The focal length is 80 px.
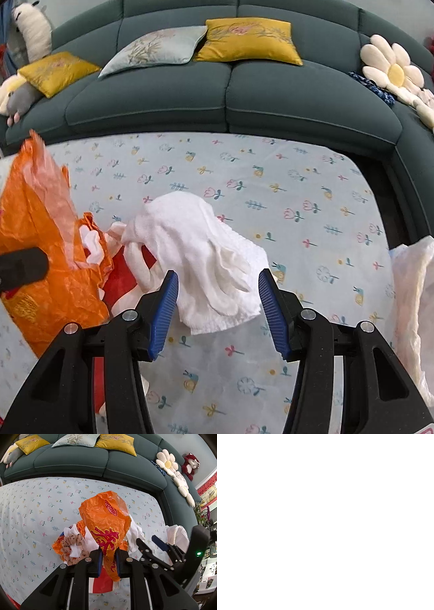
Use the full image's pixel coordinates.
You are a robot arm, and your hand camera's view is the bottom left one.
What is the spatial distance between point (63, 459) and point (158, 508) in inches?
30.12

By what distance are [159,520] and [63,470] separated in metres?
0.81

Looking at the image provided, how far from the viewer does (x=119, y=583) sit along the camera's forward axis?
201mm

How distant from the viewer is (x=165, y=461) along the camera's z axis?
80.6cm

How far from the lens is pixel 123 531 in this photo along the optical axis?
0.10 m

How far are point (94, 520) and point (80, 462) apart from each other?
0.67 m

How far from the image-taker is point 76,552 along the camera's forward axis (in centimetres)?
15.0

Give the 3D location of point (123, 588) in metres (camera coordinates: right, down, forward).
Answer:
(0.047, 0.206, 0.196)

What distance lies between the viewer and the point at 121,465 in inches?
22.85

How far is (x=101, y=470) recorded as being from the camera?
2.034ft

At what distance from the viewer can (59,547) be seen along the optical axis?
17.0 centimetres

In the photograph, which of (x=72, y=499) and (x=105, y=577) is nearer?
(x=105, y=577)

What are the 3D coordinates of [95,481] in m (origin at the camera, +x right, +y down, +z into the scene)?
(-0.056, -0.169, 0.318)

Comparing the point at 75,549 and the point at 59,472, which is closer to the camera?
the point at 75,549

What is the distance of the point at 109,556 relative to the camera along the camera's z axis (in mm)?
94

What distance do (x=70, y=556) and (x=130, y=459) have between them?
844 millimetres
